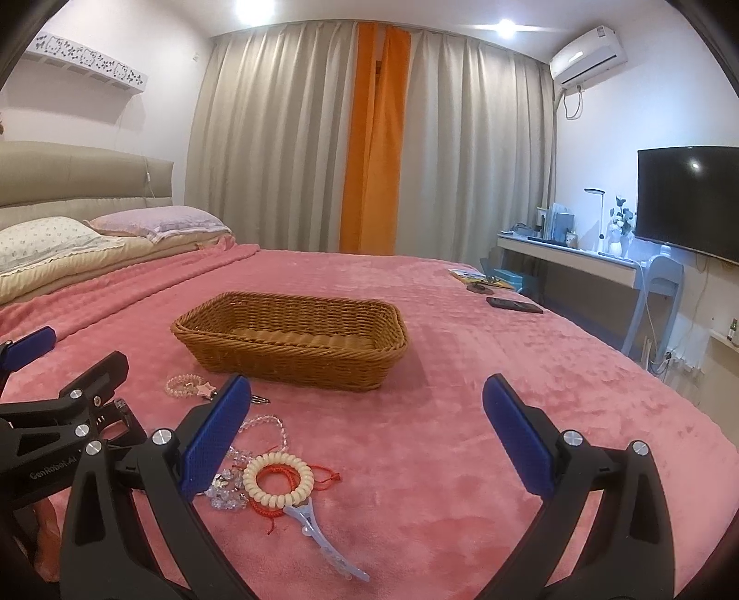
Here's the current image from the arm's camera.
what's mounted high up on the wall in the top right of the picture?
it's a white air conditioner.

What is the distance between the camera and point (368, 476)? I need it in cm. Round it. Just the number.
19

I'd like to know the distance between the desk at (568, 259) and point (438, 72). I need it in cm. Round it. Just the number.
186

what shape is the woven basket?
rectangular with sloped sides

Is it the case that the desk at (568, 259) lies farther from the camera than point (349, 92)? Reply YES or NO.
NO

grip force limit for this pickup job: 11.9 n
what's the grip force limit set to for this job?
11.9 n

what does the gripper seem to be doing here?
it seems to be tidying the hair ties and jewelry on the bed into a basket.

please estimate depth for point (438, 72)
I need it in cm. Round it. Just the number.
178

